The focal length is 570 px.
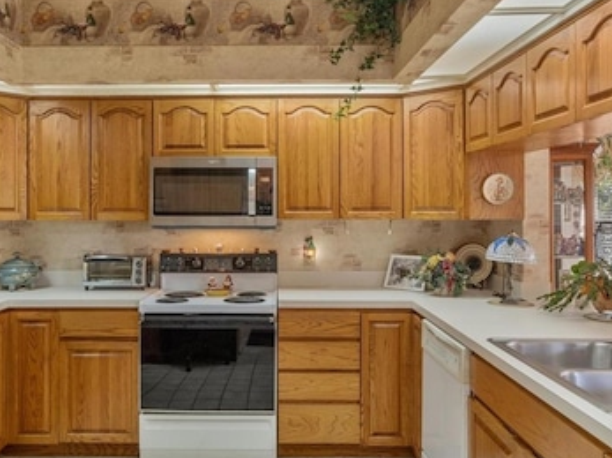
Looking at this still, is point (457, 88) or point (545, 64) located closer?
point (545, 64)

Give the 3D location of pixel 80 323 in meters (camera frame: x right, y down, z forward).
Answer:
(-1.28, 0.53, 3.13)

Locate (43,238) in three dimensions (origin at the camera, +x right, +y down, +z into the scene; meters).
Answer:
(-1.77, 0.06, 3.71)

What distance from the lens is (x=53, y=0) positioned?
3.13m

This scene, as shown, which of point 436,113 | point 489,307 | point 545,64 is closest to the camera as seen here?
point 545,64

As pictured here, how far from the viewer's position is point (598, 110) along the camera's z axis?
2019 millimetres

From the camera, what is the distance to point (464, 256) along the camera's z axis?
3.76m

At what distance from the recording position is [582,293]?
2.58 metres

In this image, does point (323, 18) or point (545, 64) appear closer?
point (545, 64)

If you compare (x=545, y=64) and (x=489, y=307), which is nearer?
(x=545, y=64)

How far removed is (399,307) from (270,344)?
0.74m

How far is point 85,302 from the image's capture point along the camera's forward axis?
3.14 m

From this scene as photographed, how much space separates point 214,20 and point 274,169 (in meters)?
0.91

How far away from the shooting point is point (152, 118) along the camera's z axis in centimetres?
345

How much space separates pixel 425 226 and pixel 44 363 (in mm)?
2502

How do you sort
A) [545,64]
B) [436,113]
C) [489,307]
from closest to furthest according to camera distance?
1. [545,64]
2. [489,307]
3. [436,113]

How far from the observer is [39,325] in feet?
10.2

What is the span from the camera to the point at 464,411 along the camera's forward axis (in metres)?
2.29

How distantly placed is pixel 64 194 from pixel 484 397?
263 centimetres

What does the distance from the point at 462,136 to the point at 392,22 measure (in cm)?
83

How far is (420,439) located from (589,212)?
306 cm

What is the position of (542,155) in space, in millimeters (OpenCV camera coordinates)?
(1354, -424, 3412)

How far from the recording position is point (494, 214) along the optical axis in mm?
3442
